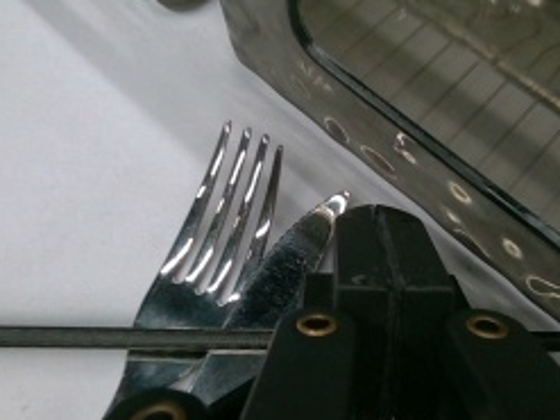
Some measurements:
Operator: Okay, point (x=406, y=82) versus the knife at (x=291, y=248): which one's closer to the camera? Reply in plain English.
Robot: Closer: point (x=406, y=82)
Operator: What's the distance from my viewpoint to the fork at (x=223, y=210)? Reply in plain English.
Robot: 0.134 m.
Operator: Say how far the knife at (x=291, y=248) is from the thin black chopstick at (x=48, y=337). Reply in plain English.
Robot: Roughly 0.063 m in a straight line.
Operator: How far is the thin black chopstick at (x=48, y=337) from me, looking through this camera? Reply in plain English.
Robot: Maybe 0.126 m.
Operator: the depth at point (x=164, y=7)? Reply in plain English.
Robot: It's 0.163 m away.
Operator: Could you check which is nearer to the camera, point (x=513, y=96) or point (x=30, y=416)? Reply in plain English.
Robot: Pretty sure it's point (x=513, y=96).
